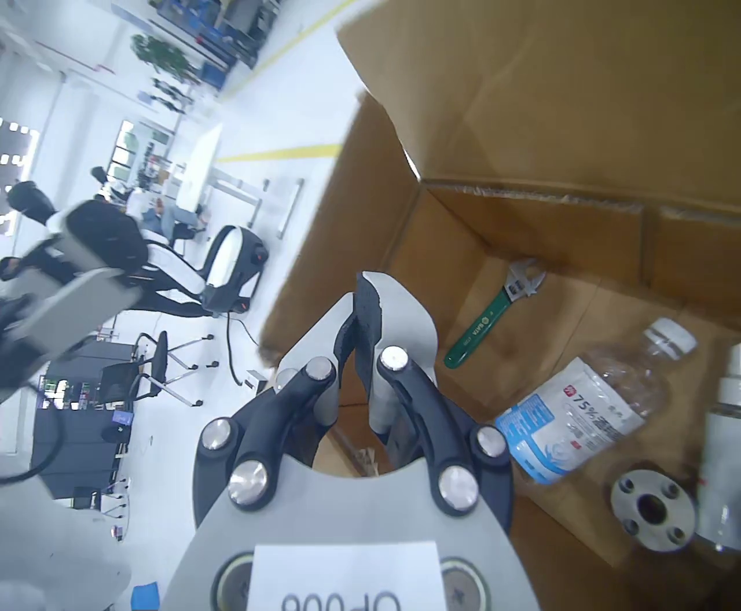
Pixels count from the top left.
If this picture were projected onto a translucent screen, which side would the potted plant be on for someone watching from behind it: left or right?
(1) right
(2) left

1

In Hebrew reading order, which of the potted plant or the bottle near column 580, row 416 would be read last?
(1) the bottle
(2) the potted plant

2

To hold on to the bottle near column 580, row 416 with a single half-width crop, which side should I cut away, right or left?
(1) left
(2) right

1

